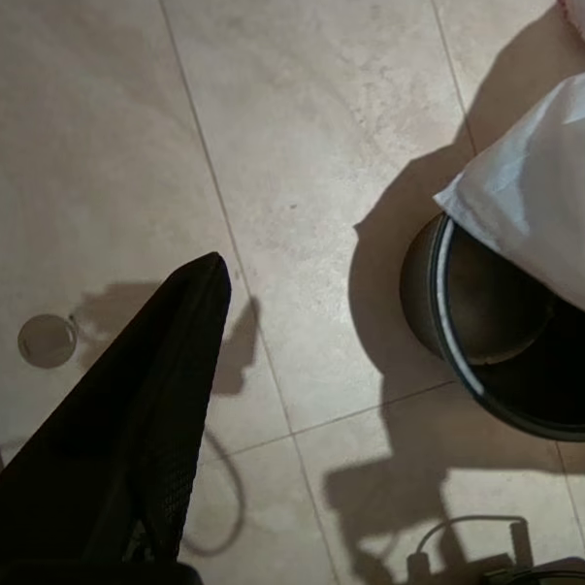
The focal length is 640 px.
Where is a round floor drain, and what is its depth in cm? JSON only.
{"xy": [47, 334], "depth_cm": 69.3}
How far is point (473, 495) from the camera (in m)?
0.777
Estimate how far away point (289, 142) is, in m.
0.733
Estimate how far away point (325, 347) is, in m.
0.747
